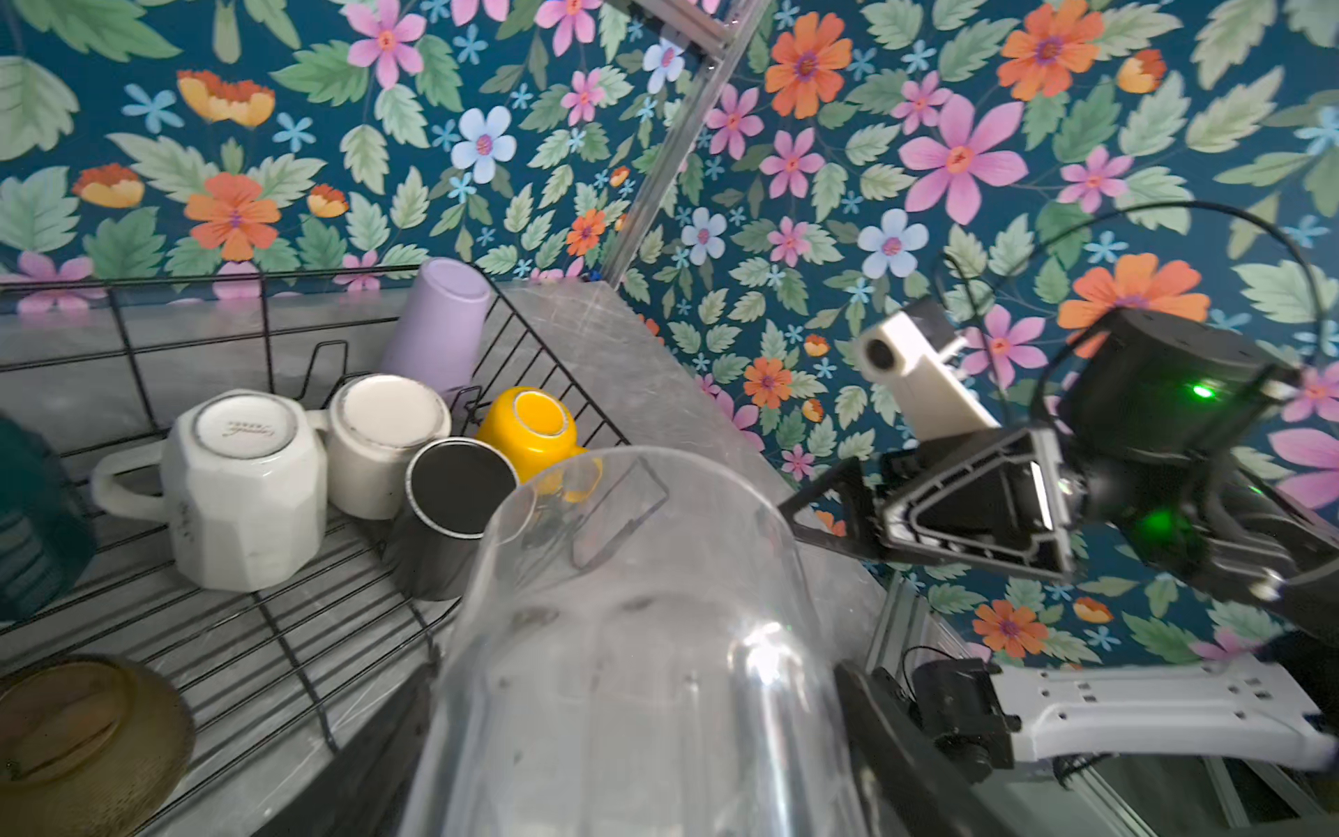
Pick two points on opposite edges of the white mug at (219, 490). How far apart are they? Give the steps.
True size ≈ 11.9 cm
Edge pixels: (178, 418), (273, 584)
Apparent size = √((273 − 178)² + (584 − 418)²) = 191 px
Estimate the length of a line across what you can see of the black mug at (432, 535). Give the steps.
True size ≈ 12.2 cm
Edge pixels: (403, 592), (480, 442)
Apparent size = √((480 − 403)² + (592 − 442)²) = 169 px
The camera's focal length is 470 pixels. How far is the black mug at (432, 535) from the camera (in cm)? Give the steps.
Depth = focal length × true size / apparent size = 470 × 12.2 / 169 = 33.9 cm
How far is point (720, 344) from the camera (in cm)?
86.6
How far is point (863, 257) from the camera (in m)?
0.69
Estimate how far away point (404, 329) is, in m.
0.42
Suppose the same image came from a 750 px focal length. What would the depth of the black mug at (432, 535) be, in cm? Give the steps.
Depth = focal length × true size / apparent size = 750 × 12.2 / 169 = 54.1 cm
